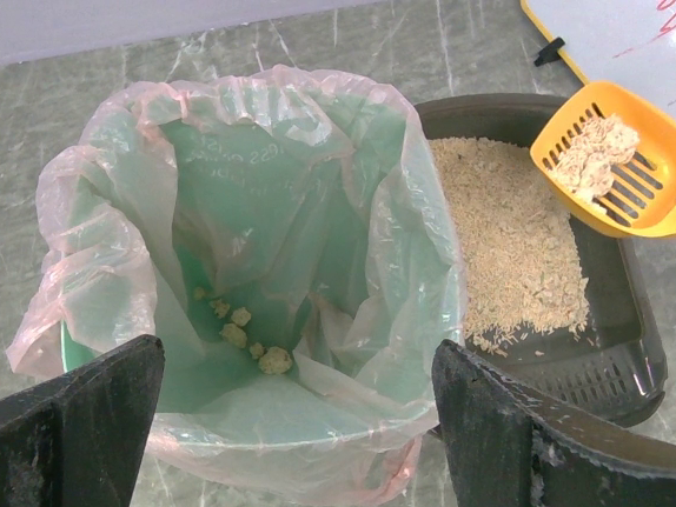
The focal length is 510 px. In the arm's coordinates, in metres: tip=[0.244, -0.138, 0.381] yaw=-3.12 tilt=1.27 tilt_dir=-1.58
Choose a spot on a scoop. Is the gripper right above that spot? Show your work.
Scoop: at (664, 175)
Spot straight below the gripper: (276, 412)
Offset right in the picture ≈ 0.277 m
Offset up in the picture ≈ 0.177 m
Picture right, in the arm's axes = (cos(yaw), sin(yaw)) = (cos(-3.12), sin(-3.12)) = (-1.000, -0.022)
Picture up, in the arm's axes = (-sin(yaw), cos(yaw)) = (0.022, -1.000)
Move = offset right × picture right + offset up × picture up = 0.277 × (-1.000, -0.022) + 0.177 × (0.022, -1.000) = (-0.273, -0.183) m
Target = tip + move = (0.244, -0.138) + (-0.273, -0.183) = (-0.029, -0.321) m
Length of the move = √((-0.273)² + (-0.183)²) = 0.329 m
Lined up (within 0.02 m)? 0.329 ≥ 0.02, so no
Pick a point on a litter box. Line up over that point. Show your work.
Litter box: at (598, 369)
Spot straight below the gripper: (276, 412)
Offset right in the picture ≈ 0.300 m
Offset up in the picture ≈ 0.067 m
Picture right, in the arm's axes = (cos(yaw), sin(yaw)) = (cos(-3.12), sin(-3.12)) = (-1.000, -0.022)
Picture up, in the arm's axes = (-sin(yaw), cos(yaw)) = (0.022, -1.000)
Move = offset right × picture right + offset up × picture up = 0.300 × (-1.000, -0.022) + 0.067 × (0.022, -1.000) = (-0.299, -0.074) m
Target = tip + move = (0.244, -0.138) + (-0.299, -0.074) = (-0.055, -0.212) m
Length of the move = √((-0.299)² + (-0.074)²) = 0.308 m
Lined up before the move (within 0.02 m)? 0.308 ≥ 0.02, so no
